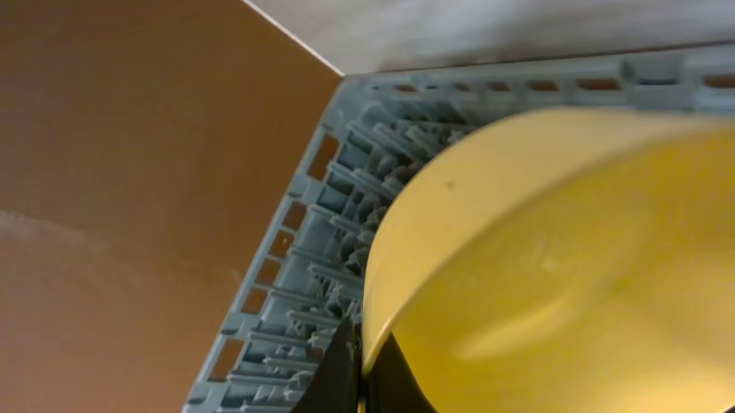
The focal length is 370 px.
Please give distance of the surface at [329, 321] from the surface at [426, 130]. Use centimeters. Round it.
25cm
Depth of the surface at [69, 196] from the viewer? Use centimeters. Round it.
50cm
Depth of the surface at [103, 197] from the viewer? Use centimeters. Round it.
53cm
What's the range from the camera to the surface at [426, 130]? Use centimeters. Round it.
44cm
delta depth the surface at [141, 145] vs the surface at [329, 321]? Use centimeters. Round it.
10cm
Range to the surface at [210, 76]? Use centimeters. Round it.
58cm
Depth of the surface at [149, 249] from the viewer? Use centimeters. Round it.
57cm
